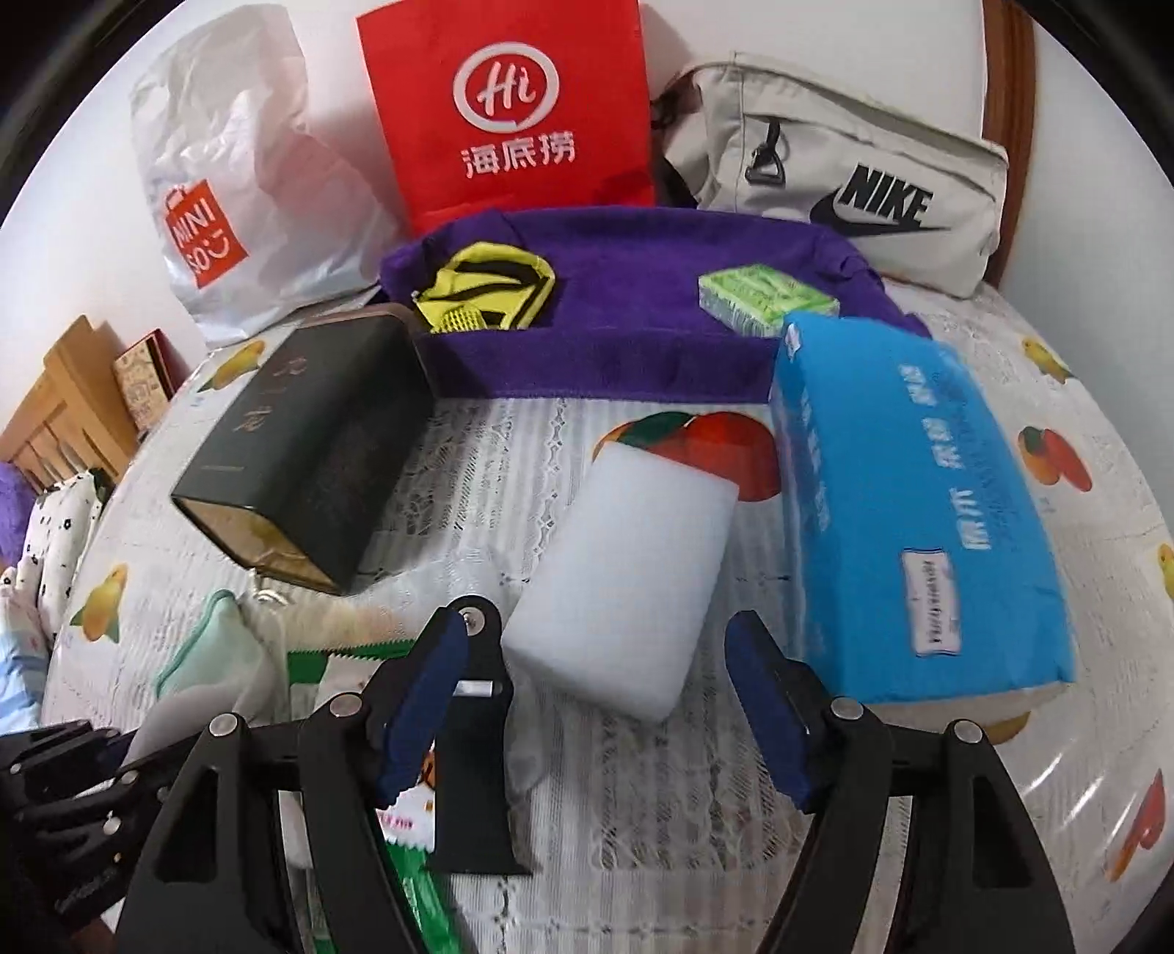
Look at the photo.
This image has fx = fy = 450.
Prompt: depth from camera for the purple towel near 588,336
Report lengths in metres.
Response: 0.194 metres.

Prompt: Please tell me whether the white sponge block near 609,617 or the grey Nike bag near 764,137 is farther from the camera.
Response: The grey Nike bag.

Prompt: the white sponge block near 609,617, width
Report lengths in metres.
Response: 0.049 metres.

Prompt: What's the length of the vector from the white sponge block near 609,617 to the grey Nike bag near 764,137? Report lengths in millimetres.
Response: 379 millimetres.

